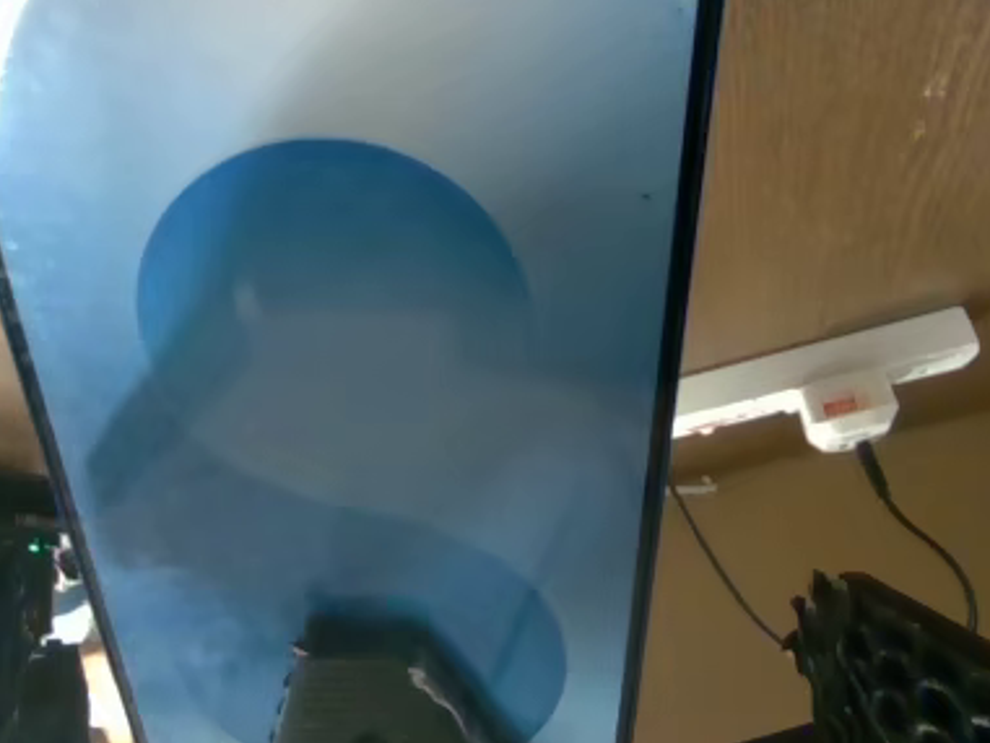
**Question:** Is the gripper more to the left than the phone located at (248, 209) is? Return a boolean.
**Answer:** false

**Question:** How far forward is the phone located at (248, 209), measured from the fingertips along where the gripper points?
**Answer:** approximately 12 millimetres

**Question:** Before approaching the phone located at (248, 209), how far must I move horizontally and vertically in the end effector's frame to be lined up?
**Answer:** 18 millimetres to the left, then 43 millimetres up

